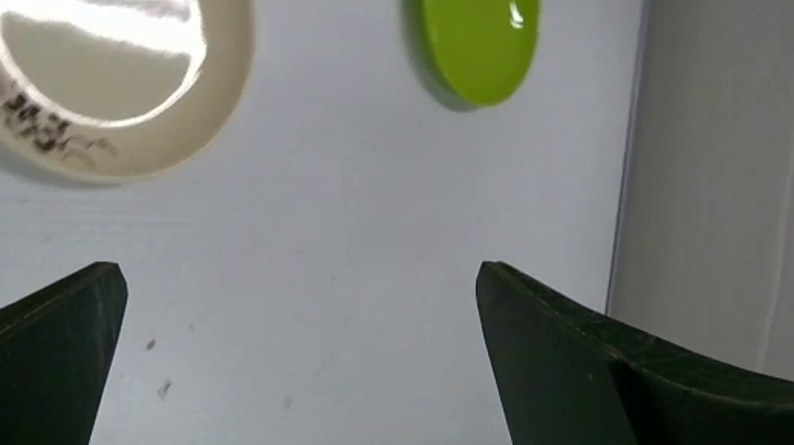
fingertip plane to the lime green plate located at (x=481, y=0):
32.7 centimetres
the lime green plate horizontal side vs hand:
right
